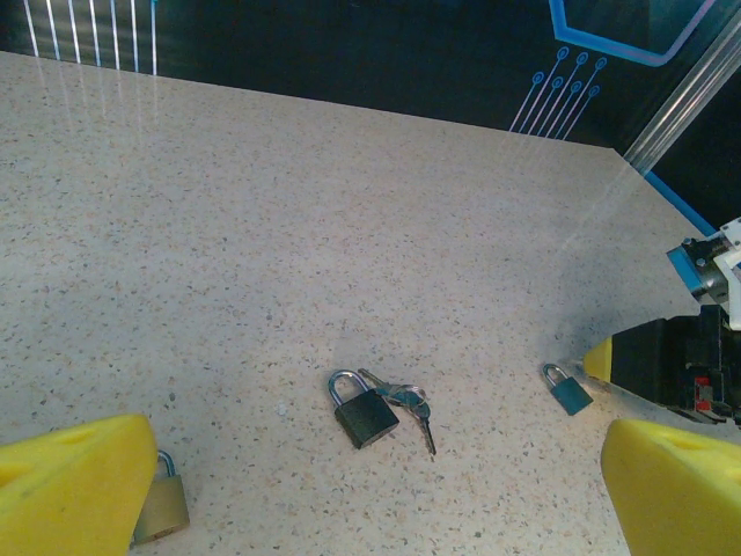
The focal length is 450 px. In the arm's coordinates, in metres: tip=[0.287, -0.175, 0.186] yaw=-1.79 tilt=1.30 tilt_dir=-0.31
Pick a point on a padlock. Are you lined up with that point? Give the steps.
Padlock: at (368, 417)
Going straight down, the gripper lands: below the picture
Gap right in the picture ≈ 0.047 m
Gap up in the picture ≈ 0.100 m
Picture right, in the arm's axes = (cos(yaw), sin(yaw)) = (cos(-1.79), sin(-1.79)) = (-0.217, -0.976)
Picture up, in the arm's axes = (-sin(yaw), cos(yaw)) = (0.976, -0.217)
Move = gap right × picture right + gap up × picture up = 0.047 × (-0.217, -0.976) + 0.100 × (0.976, -0.217) = (0.087, -0.068) m
Goal = tip + move = (0.287, -0.175) + (0.087, -0.068) = (0.374, -0.243) m
Distance to move = √(0.087² + (-0.068)²) = 0.110 m
Lined up (within 0.02 m)? 0.110 ≥ 0.02, so no
